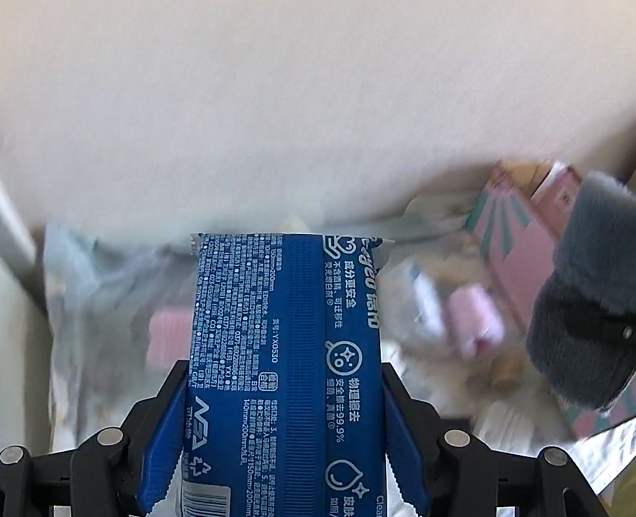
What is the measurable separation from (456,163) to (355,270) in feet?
1.029

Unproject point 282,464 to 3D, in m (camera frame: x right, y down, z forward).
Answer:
(-0.009, 0.060, 0.092)

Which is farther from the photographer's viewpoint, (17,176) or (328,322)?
(17,176)

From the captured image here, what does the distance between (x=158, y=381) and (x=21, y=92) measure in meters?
0.275

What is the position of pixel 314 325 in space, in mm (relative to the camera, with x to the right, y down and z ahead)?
(-1, 22, 115)

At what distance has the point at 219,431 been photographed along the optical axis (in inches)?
3.75

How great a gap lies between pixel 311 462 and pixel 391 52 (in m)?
0.296

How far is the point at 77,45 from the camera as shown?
0.180 meters

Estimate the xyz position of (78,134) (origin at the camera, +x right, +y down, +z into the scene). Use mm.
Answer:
(-191, -106, 232)

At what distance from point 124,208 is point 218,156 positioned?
4.09 inches

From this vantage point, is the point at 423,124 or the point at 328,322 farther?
the point at 423,124

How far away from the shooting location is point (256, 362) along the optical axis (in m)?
0.107

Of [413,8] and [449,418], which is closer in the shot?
[413,8]

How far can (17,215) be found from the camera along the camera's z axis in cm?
25.2

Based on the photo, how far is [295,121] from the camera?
29.2cm

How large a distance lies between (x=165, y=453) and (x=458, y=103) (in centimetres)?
36.6

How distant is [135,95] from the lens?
22.9cm

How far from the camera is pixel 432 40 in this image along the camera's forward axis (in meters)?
0.260

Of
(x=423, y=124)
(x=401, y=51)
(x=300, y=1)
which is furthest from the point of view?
(x=423, y=124)

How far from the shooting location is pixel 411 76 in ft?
0.934

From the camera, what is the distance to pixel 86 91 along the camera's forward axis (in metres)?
0.209

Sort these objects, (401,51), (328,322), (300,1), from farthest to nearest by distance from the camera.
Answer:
(401,51)
(300,1)
(328,322)

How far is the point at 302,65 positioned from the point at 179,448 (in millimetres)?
268
